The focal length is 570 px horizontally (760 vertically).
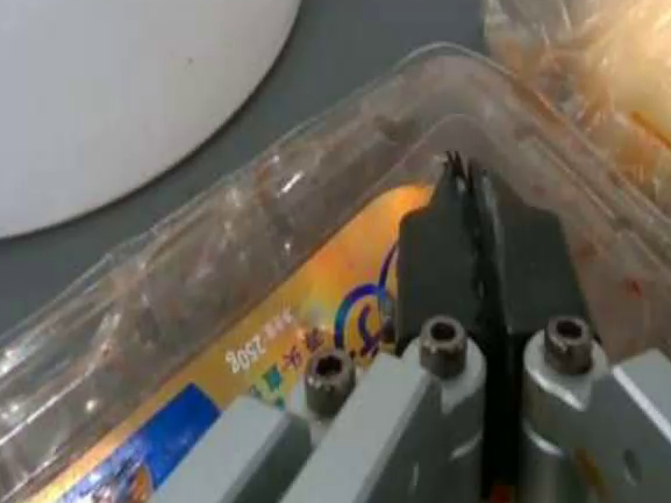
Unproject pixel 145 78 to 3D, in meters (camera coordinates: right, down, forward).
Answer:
(-0.053, -0.037, 0.167)

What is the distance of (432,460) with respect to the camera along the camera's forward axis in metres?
0.086

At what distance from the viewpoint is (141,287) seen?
174 millimetres

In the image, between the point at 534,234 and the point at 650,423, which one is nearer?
the point at 650,423

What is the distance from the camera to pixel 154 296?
173mm

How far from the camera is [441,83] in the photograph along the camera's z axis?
0.593 feet

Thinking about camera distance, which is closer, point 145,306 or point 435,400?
point 435,400

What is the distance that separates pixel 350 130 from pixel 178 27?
55 millimetres

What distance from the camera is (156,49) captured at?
163mm

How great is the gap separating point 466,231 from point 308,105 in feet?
0.310

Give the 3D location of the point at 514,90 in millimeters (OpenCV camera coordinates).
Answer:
(54, -37, 165)

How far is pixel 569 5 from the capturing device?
154 millimetres

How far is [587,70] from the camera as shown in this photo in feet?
0.483

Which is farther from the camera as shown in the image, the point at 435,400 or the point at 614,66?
the point at 614,66

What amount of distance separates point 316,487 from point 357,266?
0.082 metres

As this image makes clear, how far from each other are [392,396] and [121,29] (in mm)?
112

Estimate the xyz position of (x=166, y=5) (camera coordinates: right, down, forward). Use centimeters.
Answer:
(-4.4, -5.0, 15.7)

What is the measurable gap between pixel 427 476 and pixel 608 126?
0.100 meters

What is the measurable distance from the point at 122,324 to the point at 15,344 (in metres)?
0.029

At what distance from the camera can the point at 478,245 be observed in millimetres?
119

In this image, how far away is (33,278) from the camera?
184 millimetres

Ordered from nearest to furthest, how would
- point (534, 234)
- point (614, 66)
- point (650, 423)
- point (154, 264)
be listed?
point (650, 423) → point (534, 234) → point (614, 66) → point (154, 264)

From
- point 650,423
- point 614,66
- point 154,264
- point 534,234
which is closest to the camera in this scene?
point 650,423
